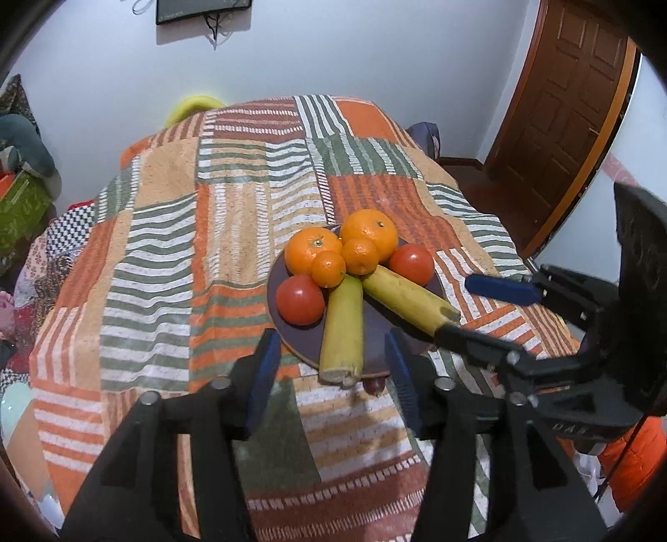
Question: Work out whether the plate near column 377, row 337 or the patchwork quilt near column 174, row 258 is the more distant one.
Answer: The patchwork quilt

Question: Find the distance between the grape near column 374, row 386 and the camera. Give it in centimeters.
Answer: 20.9 centimeters

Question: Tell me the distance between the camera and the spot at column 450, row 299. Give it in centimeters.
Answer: 28.1 centimeters

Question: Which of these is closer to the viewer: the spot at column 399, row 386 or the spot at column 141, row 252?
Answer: The spot at column 399, row 386

